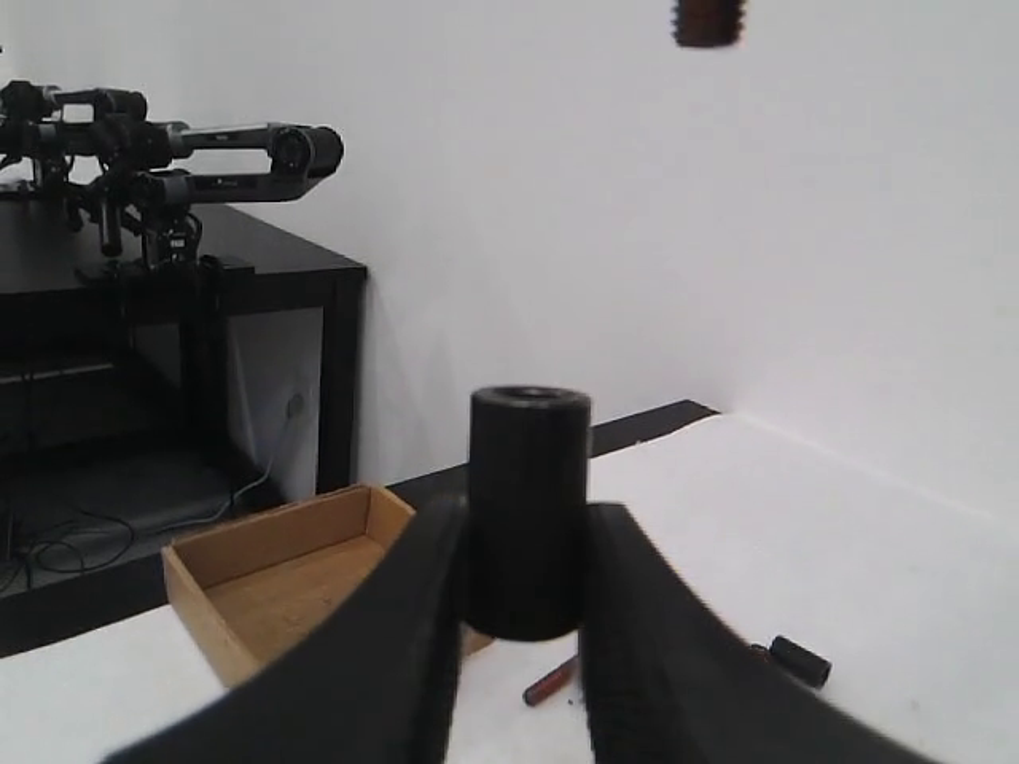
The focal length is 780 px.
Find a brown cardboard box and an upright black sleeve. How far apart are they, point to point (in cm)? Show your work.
Brown cardboard box: at (269, 537), depth ≈ 54.2 cm
Upright black sleeve: at (527, 478), depth ≈ 10.7 cm
Difference in the image plane ≈ 20.2 cm
Depth difference = 54.2 - 10.7 = 43.5 cm
Total distance = √(difference in the image plane² + depth difference²) = √(20.2² + 43.5²) = 48.0 cm
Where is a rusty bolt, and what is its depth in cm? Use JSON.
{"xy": [551, 682], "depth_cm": 45.7}
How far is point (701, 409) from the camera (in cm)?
90.6
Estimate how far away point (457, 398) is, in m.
1.317
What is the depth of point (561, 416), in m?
0.108
